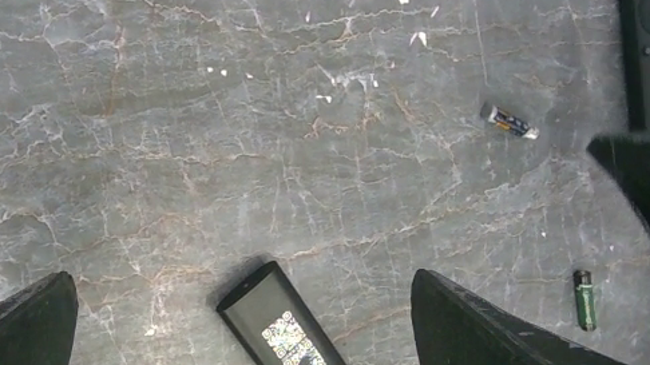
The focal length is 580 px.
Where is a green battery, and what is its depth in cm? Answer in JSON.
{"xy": [585, 293], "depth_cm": 39.7}
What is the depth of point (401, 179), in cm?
33.4
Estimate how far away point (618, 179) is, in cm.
32.1
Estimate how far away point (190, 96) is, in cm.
27.9
